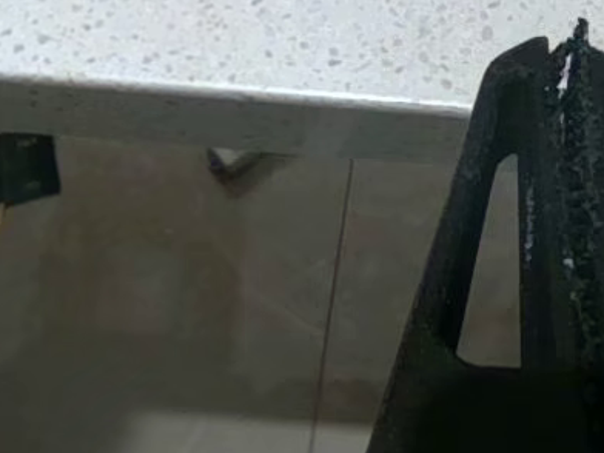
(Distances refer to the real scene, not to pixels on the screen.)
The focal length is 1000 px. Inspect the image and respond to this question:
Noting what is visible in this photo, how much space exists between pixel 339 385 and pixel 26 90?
2.844 feet

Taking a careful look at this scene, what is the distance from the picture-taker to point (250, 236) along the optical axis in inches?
48.70

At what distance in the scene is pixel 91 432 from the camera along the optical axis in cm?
116.2

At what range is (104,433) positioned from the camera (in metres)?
1.159

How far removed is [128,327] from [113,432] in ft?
0.388

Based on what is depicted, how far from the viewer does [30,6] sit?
324 mm

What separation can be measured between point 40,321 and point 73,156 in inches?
8.41

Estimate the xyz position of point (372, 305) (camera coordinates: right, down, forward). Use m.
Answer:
(0.087, 0.092, 1.184)

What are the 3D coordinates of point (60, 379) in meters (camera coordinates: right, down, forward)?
(-0.261, 0.167, 1.189)

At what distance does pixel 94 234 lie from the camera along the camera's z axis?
1259mm

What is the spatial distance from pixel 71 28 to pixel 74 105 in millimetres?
25

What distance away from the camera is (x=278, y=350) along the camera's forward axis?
46.28 inches

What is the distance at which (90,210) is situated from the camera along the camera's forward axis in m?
1.273

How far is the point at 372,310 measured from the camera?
3.873ft

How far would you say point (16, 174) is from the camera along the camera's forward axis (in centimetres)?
130.5

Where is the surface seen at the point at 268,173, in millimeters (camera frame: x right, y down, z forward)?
(-36, -68, 1266)

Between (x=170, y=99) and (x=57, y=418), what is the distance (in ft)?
3.015

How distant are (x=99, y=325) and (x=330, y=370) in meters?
0.273
